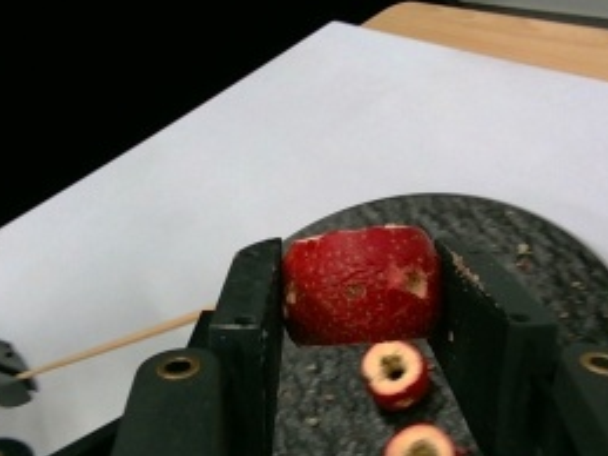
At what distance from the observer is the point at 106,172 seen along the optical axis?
1.702 feet

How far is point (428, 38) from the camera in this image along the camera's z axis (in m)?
0.505

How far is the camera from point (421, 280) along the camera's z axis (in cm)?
9.1

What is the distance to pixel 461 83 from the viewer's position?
0.411 meters

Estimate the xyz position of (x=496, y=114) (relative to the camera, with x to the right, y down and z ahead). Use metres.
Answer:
(0.139, -0.082, 0.366)

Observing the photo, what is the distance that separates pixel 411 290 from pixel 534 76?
353mm

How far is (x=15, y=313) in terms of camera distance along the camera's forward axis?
0.400 metres

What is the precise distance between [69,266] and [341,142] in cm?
24.5

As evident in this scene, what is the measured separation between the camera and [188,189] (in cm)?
44.2

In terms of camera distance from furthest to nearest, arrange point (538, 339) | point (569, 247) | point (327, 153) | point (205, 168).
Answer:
1. point (205, 168)
2. point (327, 153)
3. point (569, 247)
4. point (538, 339)

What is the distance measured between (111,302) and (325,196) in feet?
0.566

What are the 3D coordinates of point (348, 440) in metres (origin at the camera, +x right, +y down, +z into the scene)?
(0.020, 0.093, 0.222)

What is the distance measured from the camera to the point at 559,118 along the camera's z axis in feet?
1.108

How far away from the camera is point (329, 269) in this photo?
0.301ft

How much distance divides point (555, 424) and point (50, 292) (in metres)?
0.410

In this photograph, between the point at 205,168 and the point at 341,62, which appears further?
the point at 341,62

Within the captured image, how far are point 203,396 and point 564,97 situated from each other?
0.366 metres

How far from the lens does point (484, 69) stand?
0.413 metres

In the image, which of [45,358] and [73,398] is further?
[45,358]

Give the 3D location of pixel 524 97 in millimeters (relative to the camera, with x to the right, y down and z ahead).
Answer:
(160, -94, 367)

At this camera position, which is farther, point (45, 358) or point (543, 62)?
point (543, 62)

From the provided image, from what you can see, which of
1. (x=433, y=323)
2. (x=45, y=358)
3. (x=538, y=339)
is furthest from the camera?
(x=45, y=358)

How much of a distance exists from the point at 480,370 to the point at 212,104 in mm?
510
